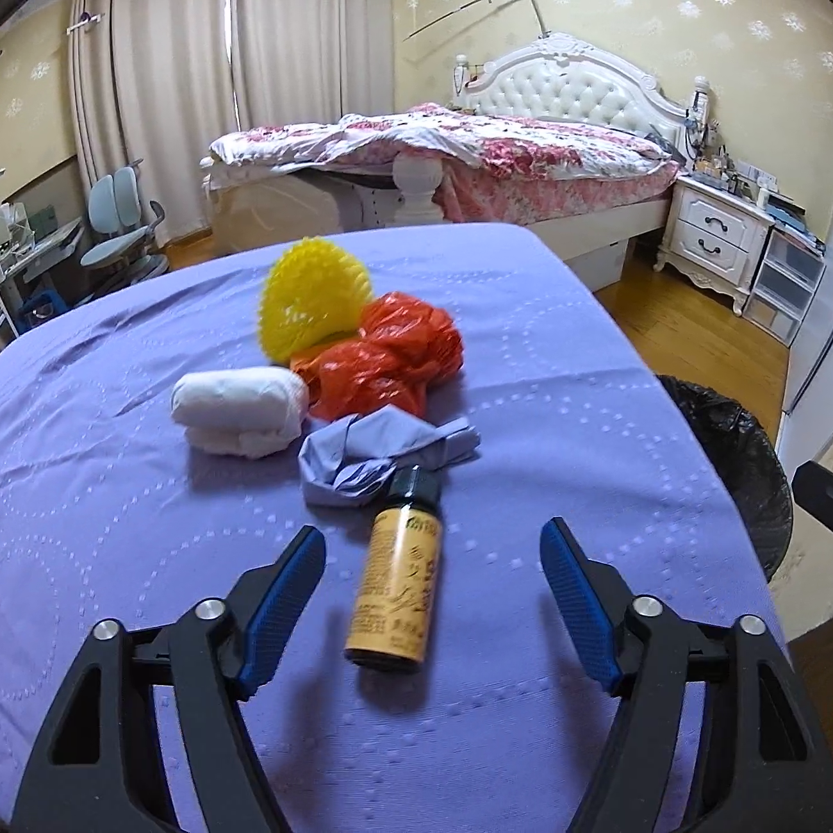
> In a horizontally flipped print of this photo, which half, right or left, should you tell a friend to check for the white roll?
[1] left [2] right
2
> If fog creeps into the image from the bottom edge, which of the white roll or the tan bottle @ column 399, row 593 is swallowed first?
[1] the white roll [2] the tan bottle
2
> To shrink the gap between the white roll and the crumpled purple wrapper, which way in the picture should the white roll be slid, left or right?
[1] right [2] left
1
